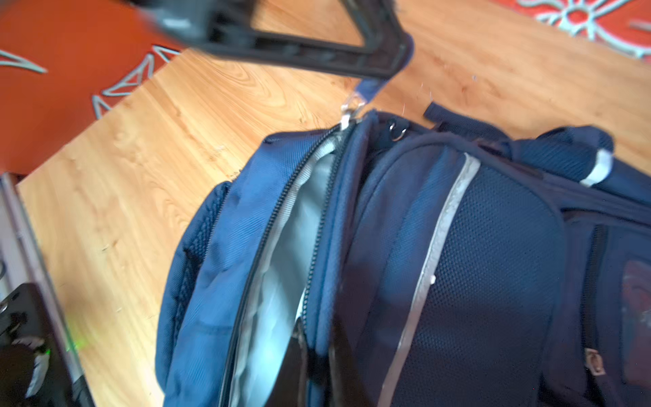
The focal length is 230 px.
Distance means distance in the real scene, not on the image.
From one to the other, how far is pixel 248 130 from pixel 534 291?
336 mm

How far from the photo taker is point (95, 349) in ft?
0.859

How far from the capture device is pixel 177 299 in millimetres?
160

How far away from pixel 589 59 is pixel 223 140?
0.493 meters

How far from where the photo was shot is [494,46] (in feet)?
1.044

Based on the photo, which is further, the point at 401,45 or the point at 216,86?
the point at 216,86

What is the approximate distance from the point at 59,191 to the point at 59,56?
0.644ft

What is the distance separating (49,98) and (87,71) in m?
0.070

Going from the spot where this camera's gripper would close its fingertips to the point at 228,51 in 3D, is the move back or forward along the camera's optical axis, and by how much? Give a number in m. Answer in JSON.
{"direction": "back", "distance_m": 0.019}

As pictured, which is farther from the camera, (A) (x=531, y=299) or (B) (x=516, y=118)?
(B) (x=516, y=118)

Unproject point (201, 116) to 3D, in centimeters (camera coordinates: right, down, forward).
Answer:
(-18.1, -11.7, 35.6)

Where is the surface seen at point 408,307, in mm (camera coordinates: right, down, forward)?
(45, 51, 113)

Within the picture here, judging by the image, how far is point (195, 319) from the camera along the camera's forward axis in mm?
129

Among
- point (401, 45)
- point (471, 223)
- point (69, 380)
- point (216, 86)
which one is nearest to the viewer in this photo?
point (401, 45)

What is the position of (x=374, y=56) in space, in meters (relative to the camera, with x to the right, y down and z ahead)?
(0.024, -0.055, 0.096)

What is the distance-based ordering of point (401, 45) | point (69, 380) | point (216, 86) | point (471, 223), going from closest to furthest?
point (401, 45), point (471, 223), point (69, 380), point (216, 86)

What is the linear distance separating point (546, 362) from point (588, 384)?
0.032 metres

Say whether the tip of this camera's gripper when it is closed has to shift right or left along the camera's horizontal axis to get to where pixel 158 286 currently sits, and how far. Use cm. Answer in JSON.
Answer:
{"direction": "left", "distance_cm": 19.3}

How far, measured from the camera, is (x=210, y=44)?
73 mm

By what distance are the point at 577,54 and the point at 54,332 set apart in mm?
732

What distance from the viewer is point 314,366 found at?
0.244ft

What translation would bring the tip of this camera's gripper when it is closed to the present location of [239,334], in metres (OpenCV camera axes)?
(-0.033, 0.006, 0.006)

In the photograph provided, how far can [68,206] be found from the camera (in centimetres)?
33.8

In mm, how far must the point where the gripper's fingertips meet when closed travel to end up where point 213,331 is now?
60

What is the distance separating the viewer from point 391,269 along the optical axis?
114mm

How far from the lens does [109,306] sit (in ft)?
0.908

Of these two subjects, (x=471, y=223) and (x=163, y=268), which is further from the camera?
(x=163, y=268)
